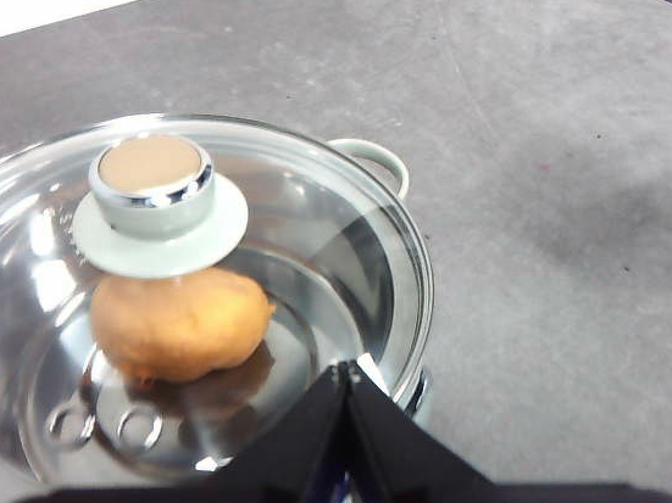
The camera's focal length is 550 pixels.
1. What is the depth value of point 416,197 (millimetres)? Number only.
493
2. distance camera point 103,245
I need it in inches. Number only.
8.8
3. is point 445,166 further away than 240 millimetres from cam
yes
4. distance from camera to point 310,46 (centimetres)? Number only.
65.5
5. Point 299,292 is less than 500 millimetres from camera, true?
yes
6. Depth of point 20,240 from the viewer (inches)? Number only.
11.7
